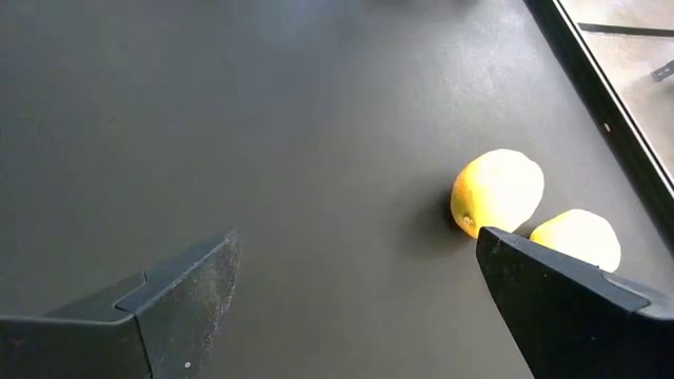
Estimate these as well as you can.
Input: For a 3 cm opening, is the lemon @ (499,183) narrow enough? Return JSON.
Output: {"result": false}
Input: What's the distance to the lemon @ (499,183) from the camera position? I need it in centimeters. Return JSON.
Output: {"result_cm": 22.1}
